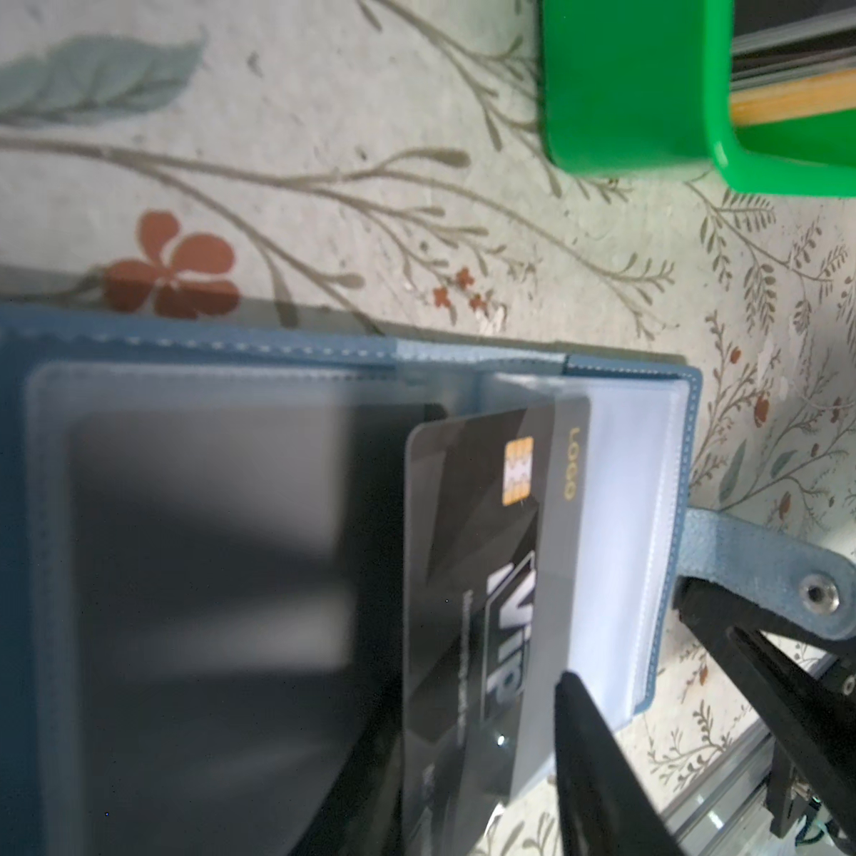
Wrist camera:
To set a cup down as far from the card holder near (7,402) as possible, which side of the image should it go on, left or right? Right
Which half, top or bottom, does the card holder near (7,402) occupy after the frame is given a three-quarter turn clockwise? Bottom
